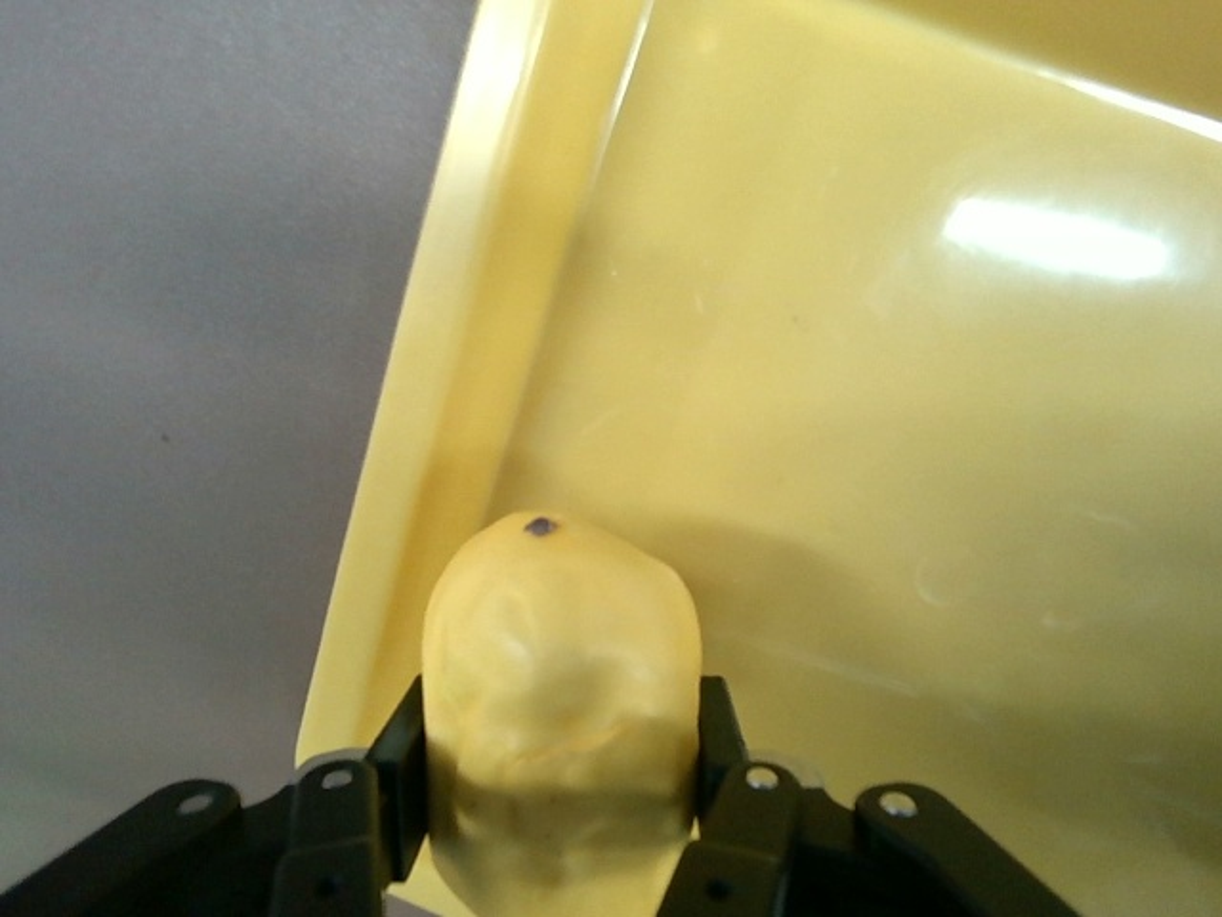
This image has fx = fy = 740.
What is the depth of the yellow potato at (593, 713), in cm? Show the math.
Real size ≈ 5.0 cm
Opposite edges: (424, 713), (697, 713)
Apparent size = 697 - 424 = 273 px
Depth = focal length * real size / apparent size = 740 * 5.0 / 273 = 13.6 cm
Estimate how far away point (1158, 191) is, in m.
0.154
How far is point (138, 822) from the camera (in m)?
0.104
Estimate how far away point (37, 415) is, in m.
0.222
